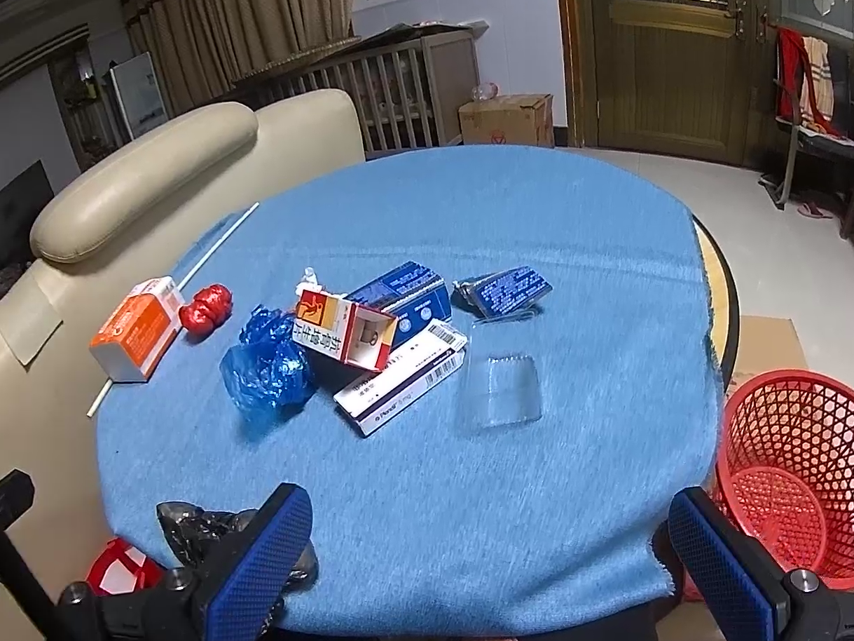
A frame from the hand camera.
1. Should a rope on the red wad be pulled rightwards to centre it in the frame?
Yes
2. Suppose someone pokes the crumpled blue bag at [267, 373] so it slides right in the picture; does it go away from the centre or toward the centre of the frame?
Toward the centre
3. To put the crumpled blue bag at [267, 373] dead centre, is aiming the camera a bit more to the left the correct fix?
Yes
